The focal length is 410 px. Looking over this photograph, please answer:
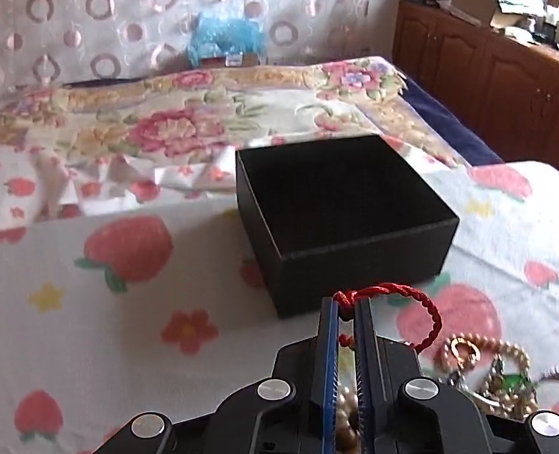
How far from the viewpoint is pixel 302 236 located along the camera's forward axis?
0.321 meters

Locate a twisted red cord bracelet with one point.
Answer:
(416,308)

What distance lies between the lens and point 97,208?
2.348 feet

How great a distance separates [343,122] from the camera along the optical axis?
1120 mm

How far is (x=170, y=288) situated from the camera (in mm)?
281

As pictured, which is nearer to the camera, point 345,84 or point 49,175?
point 49,175

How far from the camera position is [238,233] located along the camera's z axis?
1.074ft

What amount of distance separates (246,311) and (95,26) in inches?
77.56

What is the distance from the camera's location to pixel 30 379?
8.43 inches

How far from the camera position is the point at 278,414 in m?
0.069

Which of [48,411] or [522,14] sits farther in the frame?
[522,14]

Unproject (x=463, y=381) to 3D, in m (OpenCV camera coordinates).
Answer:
(0.109, 0.096, 0.217)

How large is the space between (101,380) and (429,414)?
218mm

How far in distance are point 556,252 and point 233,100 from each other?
107.1 cm

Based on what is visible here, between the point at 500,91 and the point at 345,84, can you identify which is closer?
the point at 345,84

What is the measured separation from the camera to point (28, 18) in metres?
1.531

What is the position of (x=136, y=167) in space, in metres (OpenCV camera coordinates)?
(-0.331, -0.130, 0.881)

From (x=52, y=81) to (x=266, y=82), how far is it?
1281mm
